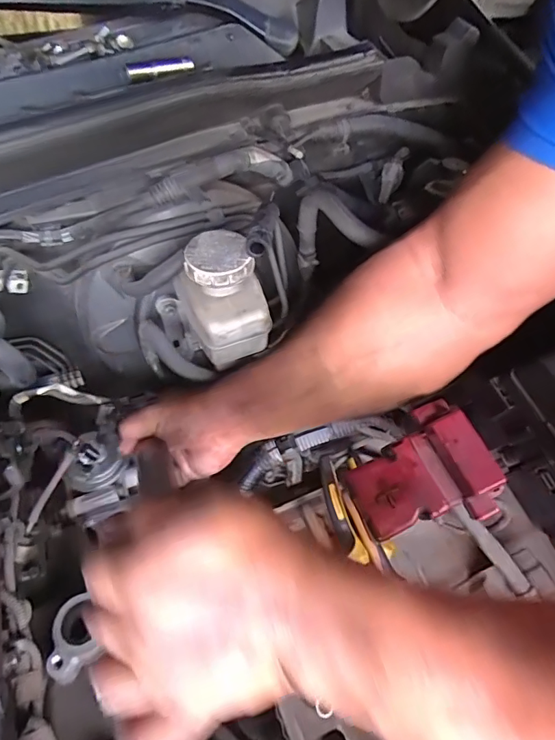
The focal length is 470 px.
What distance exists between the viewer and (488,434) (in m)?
0.42

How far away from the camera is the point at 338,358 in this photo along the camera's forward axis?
1.214 ft

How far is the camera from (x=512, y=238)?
0.28 metres

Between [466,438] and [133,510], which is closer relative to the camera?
[133,510]

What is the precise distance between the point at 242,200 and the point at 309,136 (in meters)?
0.10

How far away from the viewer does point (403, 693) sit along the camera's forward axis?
0.20m

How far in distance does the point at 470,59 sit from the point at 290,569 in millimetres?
532

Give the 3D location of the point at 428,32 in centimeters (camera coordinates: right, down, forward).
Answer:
(16.8, -37.8, 50.7)

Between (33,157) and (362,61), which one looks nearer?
(33,157)

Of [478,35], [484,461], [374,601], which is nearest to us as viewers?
[374,601]

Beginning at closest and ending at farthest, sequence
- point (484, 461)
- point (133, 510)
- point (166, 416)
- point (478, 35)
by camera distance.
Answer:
point (133, 510), point (484, 461), point (166, 416), point (478, 35)

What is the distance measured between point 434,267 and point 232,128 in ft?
0.84

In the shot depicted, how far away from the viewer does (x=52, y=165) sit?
1.193 ft

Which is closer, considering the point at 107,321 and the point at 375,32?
the point at 107,321

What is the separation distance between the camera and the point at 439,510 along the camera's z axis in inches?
12.85

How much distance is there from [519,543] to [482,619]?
291 mm

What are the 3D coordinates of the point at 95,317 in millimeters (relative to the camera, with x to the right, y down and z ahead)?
(-190, -56, 471)

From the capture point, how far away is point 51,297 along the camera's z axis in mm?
538

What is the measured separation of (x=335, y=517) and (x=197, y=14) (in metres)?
0.51

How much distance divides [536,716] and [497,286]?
0.22 metres

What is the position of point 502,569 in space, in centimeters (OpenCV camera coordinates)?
(18.6, 16.5, 42.4)

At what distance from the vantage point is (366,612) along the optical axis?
21.0 cm

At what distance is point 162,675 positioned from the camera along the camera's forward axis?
0.22m
